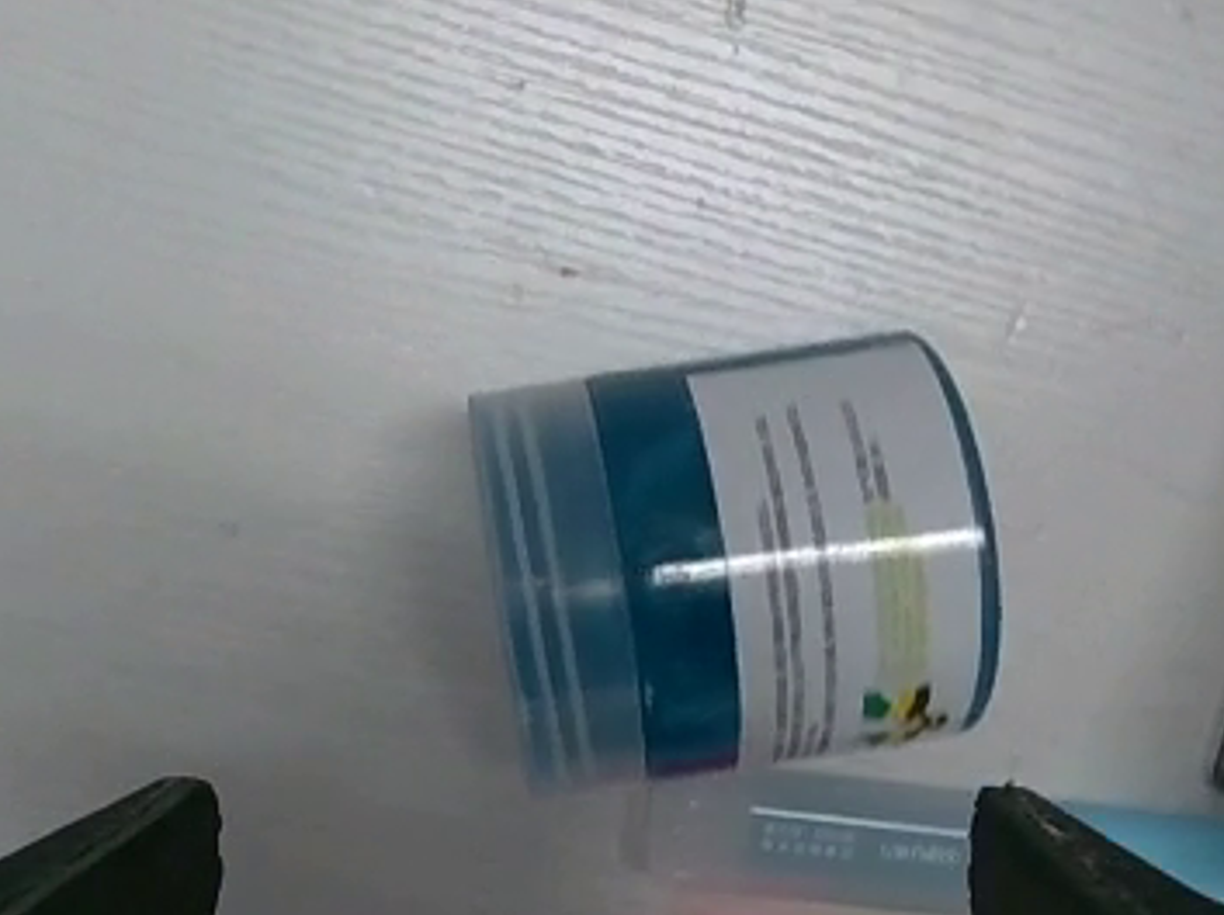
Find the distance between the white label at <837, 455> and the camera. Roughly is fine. about 18 centimeters
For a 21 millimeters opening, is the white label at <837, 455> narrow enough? no
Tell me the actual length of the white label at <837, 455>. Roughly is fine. about 6 centimeters
